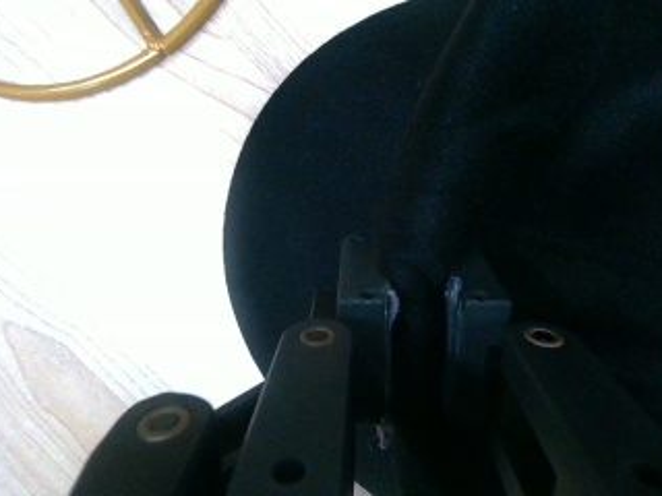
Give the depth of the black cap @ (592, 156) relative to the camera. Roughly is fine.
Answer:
12 cm.
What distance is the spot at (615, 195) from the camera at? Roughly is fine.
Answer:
I'd estimate 12 cm.
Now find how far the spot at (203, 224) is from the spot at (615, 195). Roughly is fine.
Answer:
Somewhere around 13 cm.
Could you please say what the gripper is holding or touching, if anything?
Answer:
Dark fabric, possibly a black cap.
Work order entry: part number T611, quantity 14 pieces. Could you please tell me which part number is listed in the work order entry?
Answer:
The part number listed is T611.
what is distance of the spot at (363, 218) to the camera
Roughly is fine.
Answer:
Looks like 15 cm.
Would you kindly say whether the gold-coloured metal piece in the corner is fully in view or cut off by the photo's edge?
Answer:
Cut off by the edge.
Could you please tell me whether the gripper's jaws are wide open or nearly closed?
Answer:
Nearly closed.
